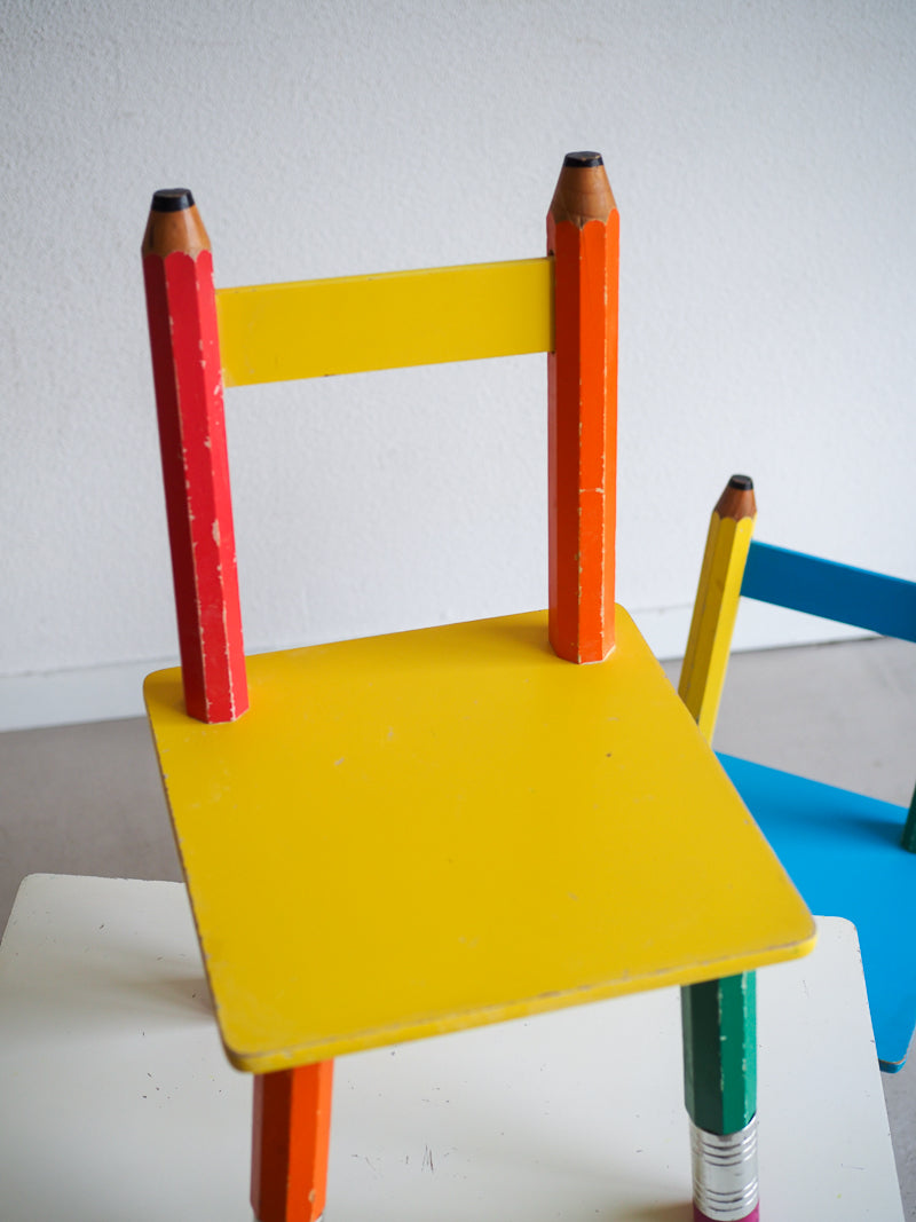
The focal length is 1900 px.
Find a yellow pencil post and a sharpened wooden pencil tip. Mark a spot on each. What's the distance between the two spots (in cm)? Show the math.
Yellow pencil post: at (717, 602), depth ≈ 153.0 cm
Sharpened wooden pencil tip: at (582, 190), depth ≈ 115.8 cm
Gap across the image ≈ 28.2 cm
Depth gap = 153.0 − 115.8 = 37.2 cm
Total distance = √(gap across the image² + depth gap²) = √(28.2² + 37.2²) = 46.7 cm
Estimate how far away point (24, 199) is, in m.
1.899
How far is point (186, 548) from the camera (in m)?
1.193
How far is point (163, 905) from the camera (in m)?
1.474
